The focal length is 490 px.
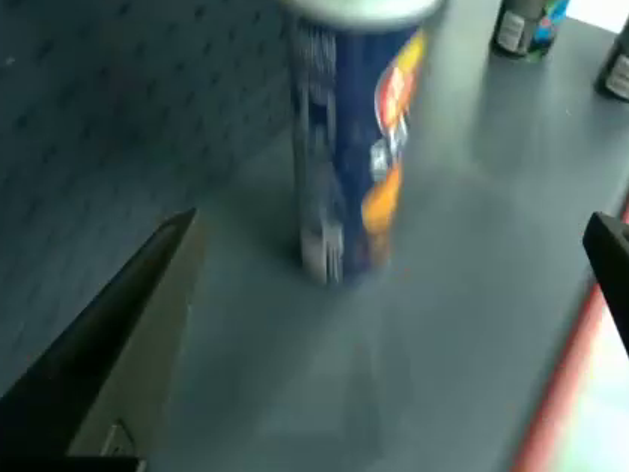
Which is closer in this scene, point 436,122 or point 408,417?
point 408,417

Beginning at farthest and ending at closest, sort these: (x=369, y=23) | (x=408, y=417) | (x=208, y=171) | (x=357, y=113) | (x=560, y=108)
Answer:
(x=560, y=108), (x=208, y=171), (x=408, y=417), (x=357, y=113), (x=369, y=23)

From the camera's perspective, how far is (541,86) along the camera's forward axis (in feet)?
1.555

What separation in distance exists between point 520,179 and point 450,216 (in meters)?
0.077

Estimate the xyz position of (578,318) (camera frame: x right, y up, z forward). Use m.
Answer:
(0.179, -0.056, 0.314)

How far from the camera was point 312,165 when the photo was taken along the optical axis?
0.837 feet

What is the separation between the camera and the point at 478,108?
1.494 feet

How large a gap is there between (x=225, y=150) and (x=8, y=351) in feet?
0.649

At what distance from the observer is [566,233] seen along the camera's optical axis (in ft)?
1.175

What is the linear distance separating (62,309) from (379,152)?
23.1 centimetres

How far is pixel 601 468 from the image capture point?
0.941ft

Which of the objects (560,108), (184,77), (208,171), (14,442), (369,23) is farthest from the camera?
(560,108)

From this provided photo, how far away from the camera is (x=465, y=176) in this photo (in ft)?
1.314

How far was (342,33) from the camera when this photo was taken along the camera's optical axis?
19.1 centimetres

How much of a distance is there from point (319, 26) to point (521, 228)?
244 mm

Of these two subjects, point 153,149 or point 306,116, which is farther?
point 153,149

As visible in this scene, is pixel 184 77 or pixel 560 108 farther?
pixel 560 108

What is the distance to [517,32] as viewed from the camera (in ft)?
1.544

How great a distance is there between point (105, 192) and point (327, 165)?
0.154 metres

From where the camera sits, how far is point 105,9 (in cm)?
26.6

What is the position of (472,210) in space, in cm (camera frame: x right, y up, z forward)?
(12.5, 2.0, 37.7)

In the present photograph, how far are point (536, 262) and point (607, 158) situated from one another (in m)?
0.143

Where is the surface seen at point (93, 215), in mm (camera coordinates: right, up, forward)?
(-137, 13, 320)
